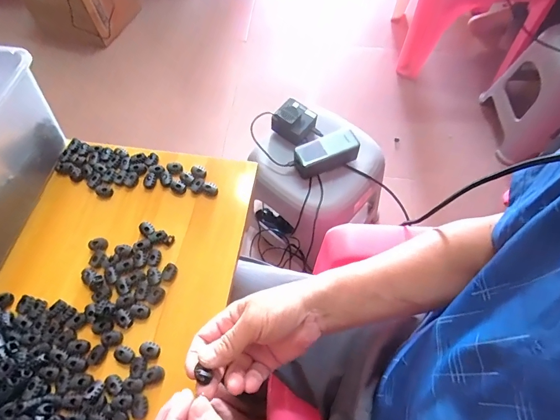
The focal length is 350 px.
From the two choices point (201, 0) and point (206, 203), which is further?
point (201, 0)

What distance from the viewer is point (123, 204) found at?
49.0 centimetres

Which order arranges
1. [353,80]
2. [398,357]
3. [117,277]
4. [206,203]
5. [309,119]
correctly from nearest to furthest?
[398,357] → [117,277] → [206,203] → [309,119] → [353,80]

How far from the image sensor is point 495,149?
117.1 centimetres

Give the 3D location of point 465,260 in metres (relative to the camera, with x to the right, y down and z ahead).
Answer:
(0.190, 0.052, 0.362)

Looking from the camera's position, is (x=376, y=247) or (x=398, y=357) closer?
(x=398, y=357)

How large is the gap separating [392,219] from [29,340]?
892 mm

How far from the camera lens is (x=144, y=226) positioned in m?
0.464

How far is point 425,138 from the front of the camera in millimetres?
1258

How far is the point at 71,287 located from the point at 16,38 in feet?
4.152

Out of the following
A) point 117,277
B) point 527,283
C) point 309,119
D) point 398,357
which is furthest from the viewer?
point 309,119

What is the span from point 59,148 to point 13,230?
13.1 centimetres

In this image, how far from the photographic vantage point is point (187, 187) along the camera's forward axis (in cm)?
49.6

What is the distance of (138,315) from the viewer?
0.414m

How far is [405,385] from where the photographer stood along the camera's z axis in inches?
13.85

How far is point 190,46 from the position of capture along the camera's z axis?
1.273m

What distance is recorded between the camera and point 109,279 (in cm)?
43.4

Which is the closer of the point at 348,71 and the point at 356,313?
the point at 356,313

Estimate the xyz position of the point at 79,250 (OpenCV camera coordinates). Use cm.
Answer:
(-26.0, 5.3, 45.7)

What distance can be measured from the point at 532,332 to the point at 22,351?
1.594ft

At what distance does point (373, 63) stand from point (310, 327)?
1323mm

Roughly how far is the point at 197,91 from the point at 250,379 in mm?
1226

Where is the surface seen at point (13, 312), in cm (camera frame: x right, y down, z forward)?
(-31.3, 12.1, 41.4)
